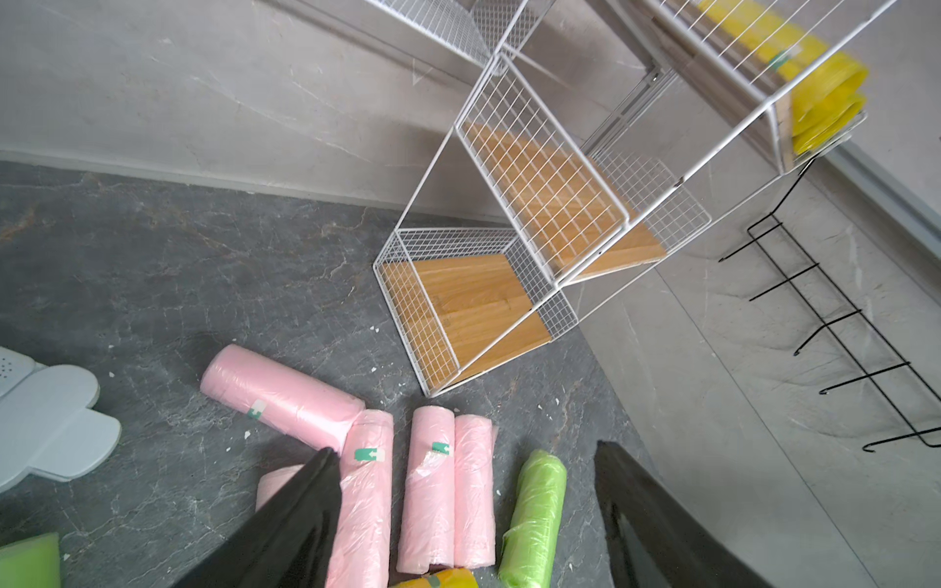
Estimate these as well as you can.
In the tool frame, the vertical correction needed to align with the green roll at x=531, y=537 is 29.9 centimetres down.
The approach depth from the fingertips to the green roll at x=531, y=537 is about 13.5 centimetres.
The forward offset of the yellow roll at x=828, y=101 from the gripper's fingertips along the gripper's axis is 22.8 centimetres.
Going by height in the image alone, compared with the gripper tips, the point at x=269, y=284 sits higher.
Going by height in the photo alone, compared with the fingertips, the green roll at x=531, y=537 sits lower.
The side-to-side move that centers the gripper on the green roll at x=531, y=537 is 6.6 centimetres right.
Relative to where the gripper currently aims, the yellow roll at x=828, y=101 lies 28.3 centimetres right and 9.0 centimetres up.
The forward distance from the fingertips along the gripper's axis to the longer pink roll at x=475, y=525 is 12.7 centimetres.
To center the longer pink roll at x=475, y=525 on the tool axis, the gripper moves 0.6 centimetres right and 26.3 centimetres down.
